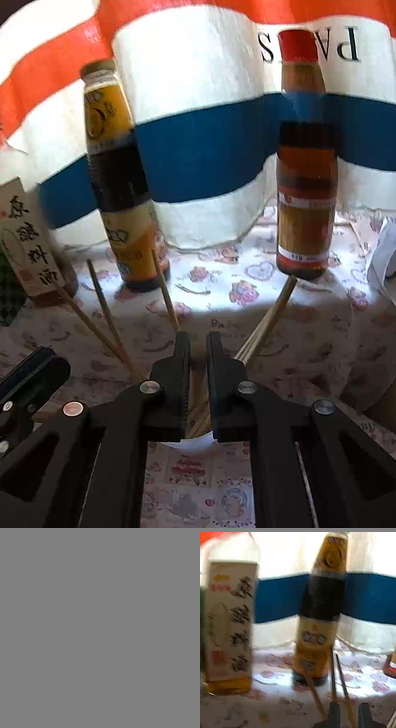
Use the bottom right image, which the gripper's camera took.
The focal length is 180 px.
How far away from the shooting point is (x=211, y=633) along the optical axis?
19.4 centimetres

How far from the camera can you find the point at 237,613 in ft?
0.66

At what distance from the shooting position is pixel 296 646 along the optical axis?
0.26 meters

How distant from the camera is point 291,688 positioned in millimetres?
251

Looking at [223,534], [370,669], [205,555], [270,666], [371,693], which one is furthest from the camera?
[370,669]

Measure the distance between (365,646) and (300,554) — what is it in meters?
0.16

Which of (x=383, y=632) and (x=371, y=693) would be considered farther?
(x=371, y=693)

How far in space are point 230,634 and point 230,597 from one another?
43 millimetres

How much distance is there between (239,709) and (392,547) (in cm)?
28.0

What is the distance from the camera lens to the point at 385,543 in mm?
195

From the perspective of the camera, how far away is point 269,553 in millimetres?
230

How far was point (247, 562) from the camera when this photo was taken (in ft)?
0.62

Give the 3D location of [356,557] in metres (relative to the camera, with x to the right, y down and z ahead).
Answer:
(0.074, -0.102, 0.227)

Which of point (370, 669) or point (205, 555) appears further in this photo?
point (370, 669)

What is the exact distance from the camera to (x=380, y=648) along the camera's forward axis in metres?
0.23

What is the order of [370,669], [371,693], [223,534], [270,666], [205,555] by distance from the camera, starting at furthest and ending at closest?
[370,669]
[270,666]
[371,693]
[223,534]
[205,555]

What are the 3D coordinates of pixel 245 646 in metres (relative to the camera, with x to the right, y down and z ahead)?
(-0.065, 0.019, 0.218)

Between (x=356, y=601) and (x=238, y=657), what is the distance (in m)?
0.17

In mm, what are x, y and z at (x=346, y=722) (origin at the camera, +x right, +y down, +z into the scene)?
(68, 137, 241)

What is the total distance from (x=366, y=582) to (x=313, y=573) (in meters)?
0.07

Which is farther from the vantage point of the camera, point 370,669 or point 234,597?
point 370,669

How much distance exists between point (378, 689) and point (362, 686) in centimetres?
2.7

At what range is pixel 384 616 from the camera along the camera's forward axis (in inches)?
8.47
